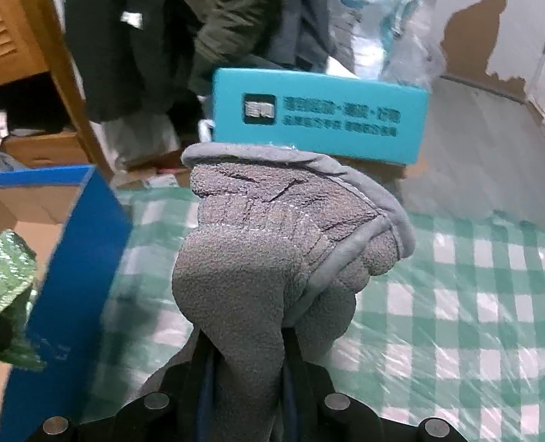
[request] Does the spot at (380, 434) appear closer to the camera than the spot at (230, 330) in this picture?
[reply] yes
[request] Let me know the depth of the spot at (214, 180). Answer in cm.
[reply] 11.0 cm from the camera.
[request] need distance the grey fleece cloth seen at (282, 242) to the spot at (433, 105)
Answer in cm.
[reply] Approximately 142.3 cm.
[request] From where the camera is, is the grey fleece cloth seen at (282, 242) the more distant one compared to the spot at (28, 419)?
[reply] no
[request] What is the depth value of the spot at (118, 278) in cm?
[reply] That's 34.2 cm.
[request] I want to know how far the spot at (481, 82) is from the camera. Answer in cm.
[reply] It's roughly 136.3 cm from the lens.
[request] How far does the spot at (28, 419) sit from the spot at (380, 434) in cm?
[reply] Straight line: 27.5 cm.
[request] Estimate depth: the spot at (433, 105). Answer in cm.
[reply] It's about 124.1 cm away.
